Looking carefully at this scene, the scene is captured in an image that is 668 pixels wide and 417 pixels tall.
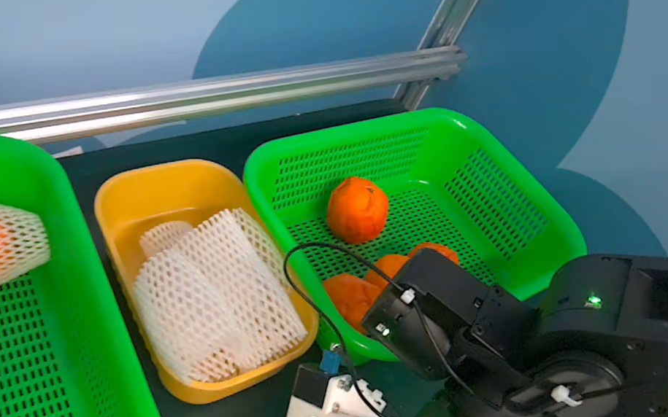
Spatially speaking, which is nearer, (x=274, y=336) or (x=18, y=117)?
(x=274, y=336)

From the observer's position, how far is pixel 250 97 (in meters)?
0.634

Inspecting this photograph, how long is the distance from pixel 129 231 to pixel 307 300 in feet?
0.696

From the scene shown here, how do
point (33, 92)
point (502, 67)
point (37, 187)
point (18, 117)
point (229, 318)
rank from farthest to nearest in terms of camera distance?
point (502, 67) → point (33, 92) → point (18, 117) → point (37, 187) → point (229, 318)

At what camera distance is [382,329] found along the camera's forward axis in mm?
318

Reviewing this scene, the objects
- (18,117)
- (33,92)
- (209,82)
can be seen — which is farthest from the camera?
(209,82)

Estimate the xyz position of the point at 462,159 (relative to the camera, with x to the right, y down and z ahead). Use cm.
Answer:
(16.1, -5.5, 69.4)

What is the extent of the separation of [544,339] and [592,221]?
49.8 cm

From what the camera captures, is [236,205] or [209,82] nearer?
[236,205]

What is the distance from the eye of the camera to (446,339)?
31.3 cm

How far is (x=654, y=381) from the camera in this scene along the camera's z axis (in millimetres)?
256

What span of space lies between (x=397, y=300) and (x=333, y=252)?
0.280 meters

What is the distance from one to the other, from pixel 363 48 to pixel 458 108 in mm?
182

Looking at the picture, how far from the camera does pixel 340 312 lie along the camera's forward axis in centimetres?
46.5

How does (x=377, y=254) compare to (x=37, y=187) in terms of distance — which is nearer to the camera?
(x=37, y=187)

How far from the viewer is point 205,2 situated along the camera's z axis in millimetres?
568

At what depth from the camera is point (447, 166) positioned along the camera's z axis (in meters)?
0.708

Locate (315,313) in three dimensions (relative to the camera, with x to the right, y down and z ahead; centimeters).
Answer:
(-1.9, 9.2, 44.7)

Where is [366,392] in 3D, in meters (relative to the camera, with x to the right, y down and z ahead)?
(0.022, 0.125, 0.351)

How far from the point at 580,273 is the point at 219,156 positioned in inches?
17.24

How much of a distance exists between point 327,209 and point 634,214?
1.239ft

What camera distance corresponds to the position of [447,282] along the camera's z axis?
315 mm

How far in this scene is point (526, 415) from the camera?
0.942 ft
